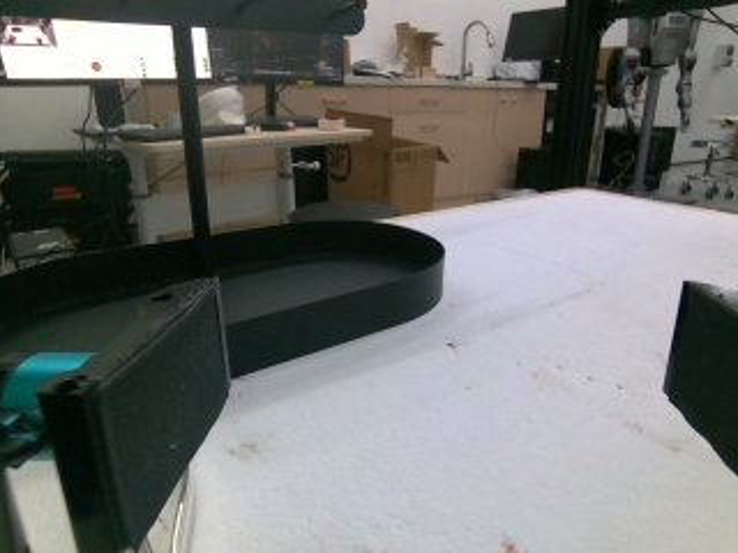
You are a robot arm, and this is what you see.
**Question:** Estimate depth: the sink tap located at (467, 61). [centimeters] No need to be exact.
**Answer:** It's 332cm away.

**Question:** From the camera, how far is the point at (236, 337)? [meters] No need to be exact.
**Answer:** Roughly 0.25m from the viewpoint.

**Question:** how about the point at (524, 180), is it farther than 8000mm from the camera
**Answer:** No.

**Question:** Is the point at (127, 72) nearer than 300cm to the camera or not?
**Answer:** Yes.

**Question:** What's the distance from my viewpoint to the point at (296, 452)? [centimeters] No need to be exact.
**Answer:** 20cm or so.

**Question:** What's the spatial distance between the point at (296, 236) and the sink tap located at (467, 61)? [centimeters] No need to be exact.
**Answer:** Best guess: 331cm.

